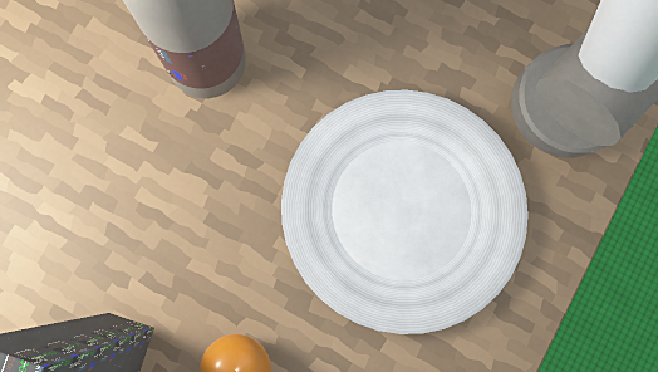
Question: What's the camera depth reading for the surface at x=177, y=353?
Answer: 70.0 cm

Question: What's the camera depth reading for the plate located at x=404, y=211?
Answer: 72.8 cm

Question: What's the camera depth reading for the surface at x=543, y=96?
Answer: 66.4 cm

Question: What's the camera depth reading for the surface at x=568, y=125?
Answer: 67.3 cm

